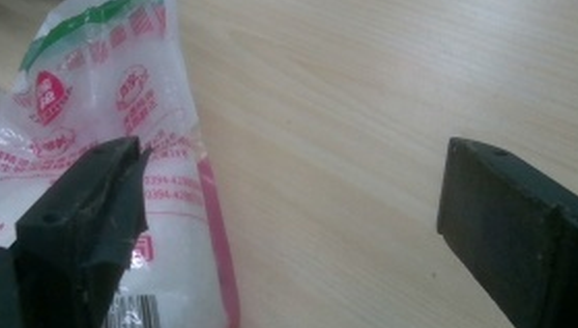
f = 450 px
### As seen in the photo, which lies farther from the camera: point x=423, y=121 or point x=576, y=57? Answer in a sentence.
It's point x=576, y=57.

### As seen in the photo, which lies farther from the camera: point x=164, y=61 or point x=463, y=34? Tell me briefly.
Point x=463, y=34, I'd say.

### Let me know the depth of point x=405, y=71. Roughly is fine. Tell me briefly.
Depth: 26 cm.

### How far is point x=297, y=94 from where the picture was taken? Roughly is fine. Tell me briefly.
Around 24 cm.

### distance camera point x=467, y=90
Roughly is fine. Tell me briefly.
Depth: 25 cm.

### If you measured straight from point x=467, y=90 to point x=297, y=94 with a ruler, what would you get? Roughly is fine. Tell me briefly.
Best guess: 9 cm.

